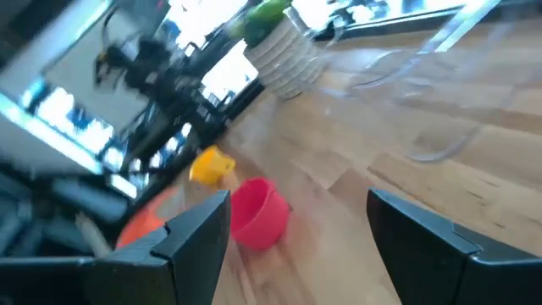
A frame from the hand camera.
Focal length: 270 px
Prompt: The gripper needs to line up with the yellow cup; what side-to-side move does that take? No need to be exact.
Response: Maybe 5 inches left.

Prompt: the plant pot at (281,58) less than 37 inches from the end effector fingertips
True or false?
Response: true

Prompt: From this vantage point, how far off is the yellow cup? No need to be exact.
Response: Its depth is about 19 inches.

